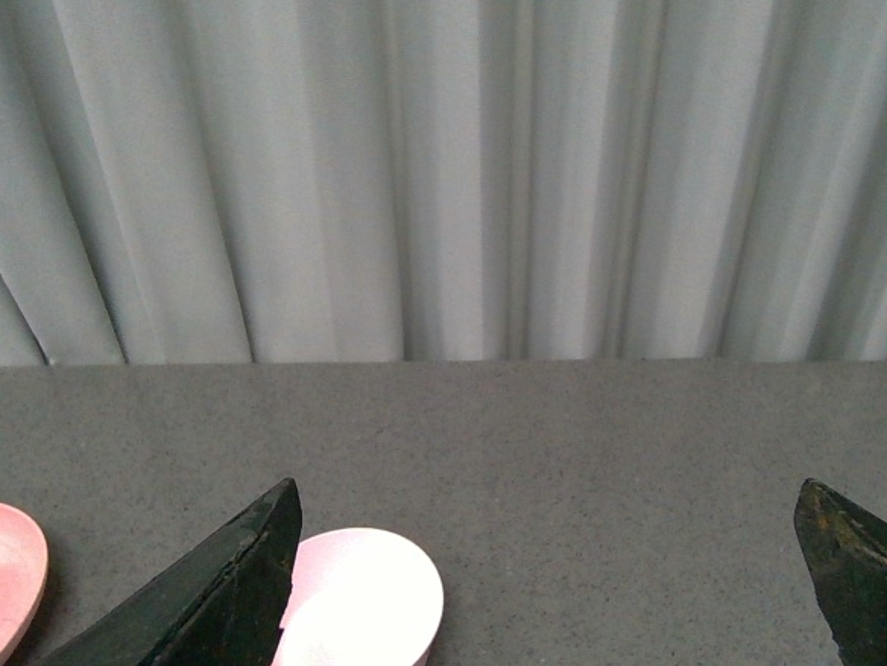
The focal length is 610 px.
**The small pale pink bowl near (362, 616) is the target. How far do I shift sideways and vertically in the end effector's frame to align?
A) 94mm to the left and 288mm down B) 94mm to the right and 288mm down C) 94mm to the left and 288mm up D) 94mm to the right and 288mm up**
A

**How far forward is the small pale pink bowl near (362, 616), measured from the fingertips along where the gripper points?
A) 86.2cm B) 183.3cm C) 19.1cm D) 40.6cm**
C

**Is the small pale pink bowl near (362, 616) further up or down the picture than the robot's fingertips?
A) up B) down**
B

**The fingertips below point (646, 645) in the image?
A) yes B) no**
B

